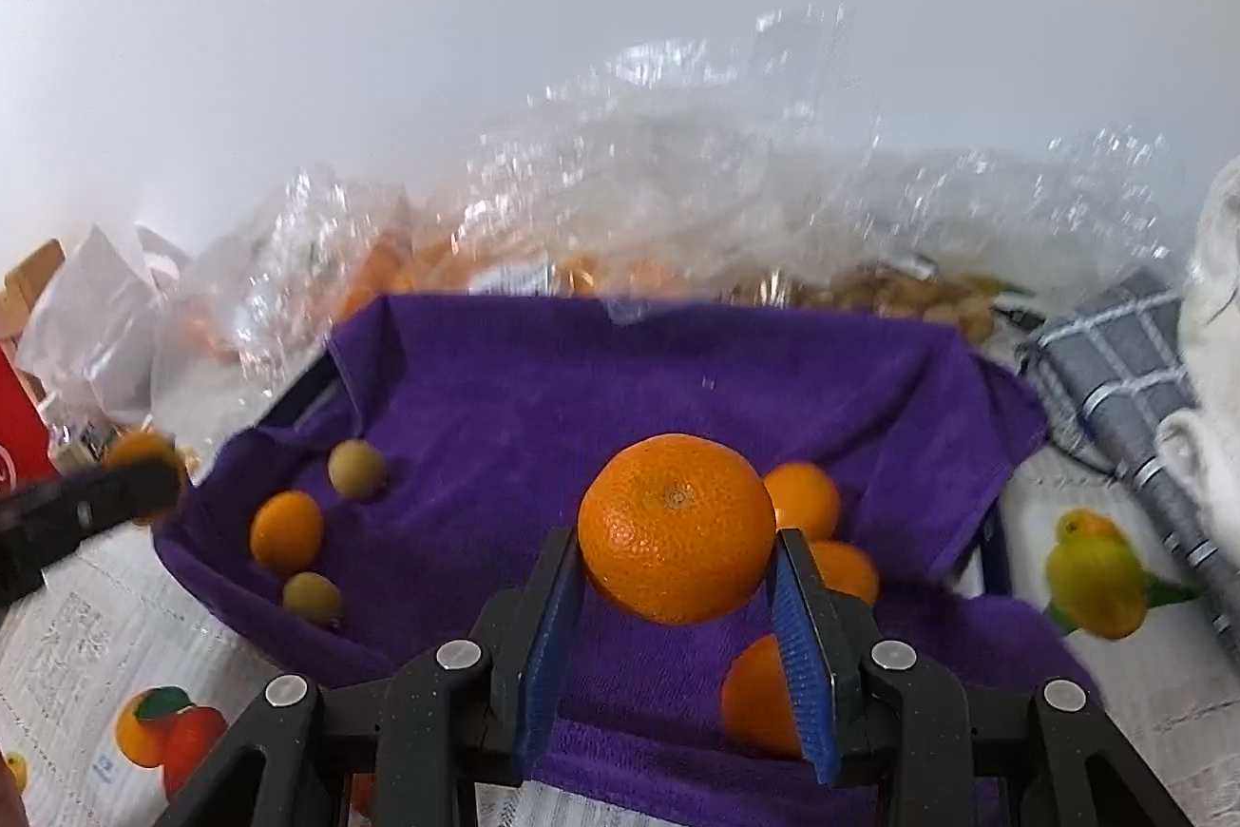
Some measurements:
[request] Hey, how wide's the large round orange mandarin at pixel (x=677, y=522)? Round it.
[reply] ~4 centimetres
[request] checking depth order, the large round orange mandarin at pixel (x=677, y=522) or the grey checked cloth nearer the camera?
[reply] The large round orange mandarin
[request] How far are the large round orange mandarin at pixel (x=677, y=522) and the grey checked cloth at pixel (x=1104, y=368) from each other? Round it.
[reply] ~23 centimetres
